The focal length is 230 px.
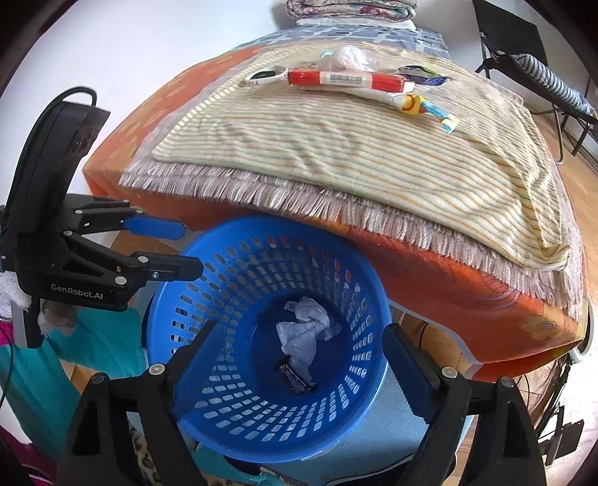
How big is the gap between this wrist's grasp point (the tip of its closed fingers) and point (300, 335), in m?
0.278

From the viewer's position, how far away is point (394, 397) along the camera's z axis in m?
0.349

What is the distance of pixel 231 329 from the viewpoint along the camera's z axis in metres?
0.375

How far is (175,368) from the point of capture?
0.234 ft

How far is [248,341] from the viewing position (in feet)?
1.367

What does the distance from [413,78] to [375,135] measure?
175 mm

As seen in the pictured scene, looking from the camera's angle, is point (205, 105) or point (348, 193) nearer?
point (348, 193)

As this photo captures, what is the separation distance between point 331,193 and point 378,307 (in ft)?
0.336

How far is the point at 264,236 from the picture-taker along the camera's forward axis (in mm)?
269

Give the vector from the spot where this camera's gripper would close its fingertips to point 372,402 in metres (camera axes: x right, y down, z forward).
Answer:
(0.055, 0.075, 0.019)

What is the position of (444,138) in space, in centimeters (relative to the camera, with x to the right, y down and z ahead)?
(15.0, -12.6, 18.0)

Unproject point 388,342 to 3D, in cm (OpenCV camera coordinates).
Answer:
(4.3, 4.0, 10.1)

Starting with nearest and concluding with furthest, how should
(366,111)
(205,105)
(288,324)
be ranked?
(366,111) → (205,105) → (288,324)

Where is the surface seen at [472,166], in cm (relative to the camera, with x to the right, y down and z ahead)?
(16.5, -9.0, 16.2)

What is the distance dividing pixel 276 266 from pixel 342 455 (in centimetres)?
37.9

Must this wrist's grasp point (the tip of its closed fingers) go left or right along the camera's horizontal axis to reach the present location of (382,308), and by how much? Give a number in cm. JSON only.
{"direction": "right", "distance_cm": 6.7}

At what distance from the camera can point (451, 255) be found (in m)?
0.142

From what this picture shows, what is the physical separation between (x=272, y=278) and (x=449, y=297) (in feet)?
0.871

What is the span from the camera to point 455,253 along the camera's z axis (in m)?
0.141

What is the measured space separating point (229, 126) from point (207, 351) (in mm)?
257

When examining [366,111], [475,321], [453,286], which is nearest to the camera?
[453,286]

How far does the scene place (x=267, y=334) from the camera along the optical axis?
419 mm

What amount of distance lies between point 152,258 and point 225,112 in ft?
0.795

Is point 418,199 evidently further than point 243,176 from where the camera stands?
No

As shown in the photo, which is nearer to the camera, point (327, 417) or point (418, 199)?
point (418, 199)

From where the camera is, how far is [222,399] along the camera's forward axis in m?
0.248

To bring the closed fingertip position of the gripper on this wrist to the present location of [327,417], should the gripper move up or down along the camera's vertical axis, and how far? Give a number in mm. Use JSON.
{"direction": "down", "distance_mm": 121}
